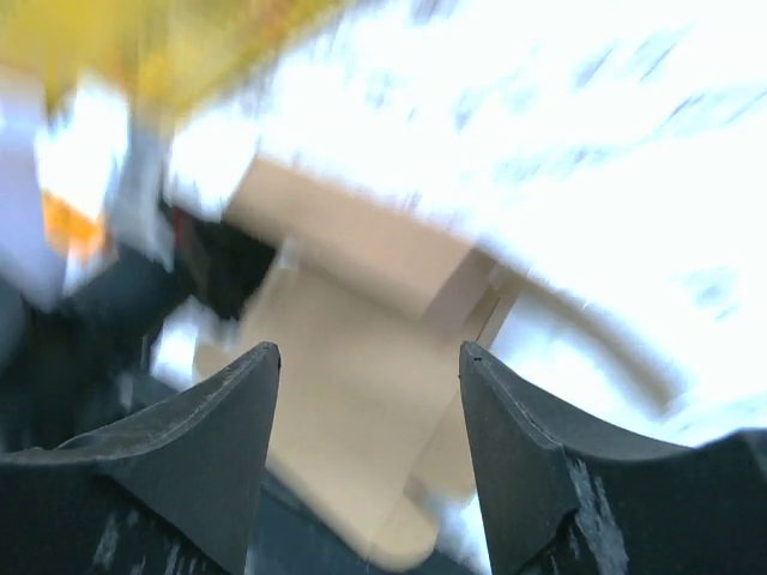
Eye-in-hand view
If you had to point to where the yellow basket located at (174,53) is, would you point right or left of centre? left
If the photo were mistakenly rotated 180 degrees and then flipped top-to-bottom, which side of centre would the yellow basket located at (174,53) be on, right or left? right
